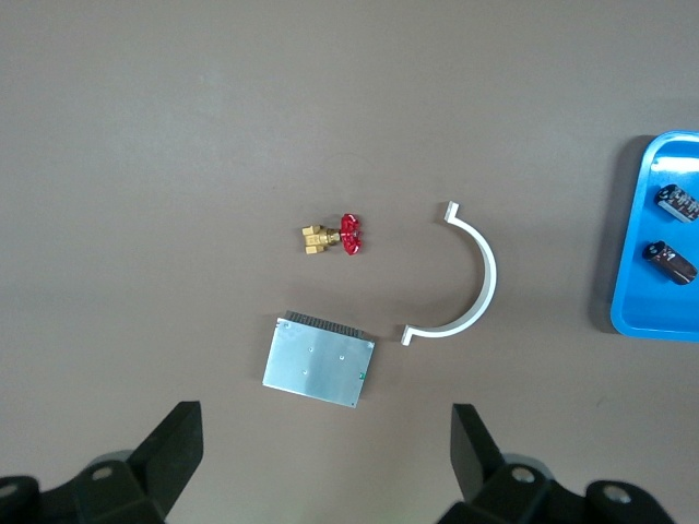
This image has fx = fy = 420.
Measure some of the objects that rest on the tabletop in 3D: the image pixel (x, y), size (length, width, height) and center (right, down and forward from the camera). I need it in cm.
brass valve: [318, 238]; [7.0, 4.8, 4.6]; [-2.2, -3.5, 53.8] cm

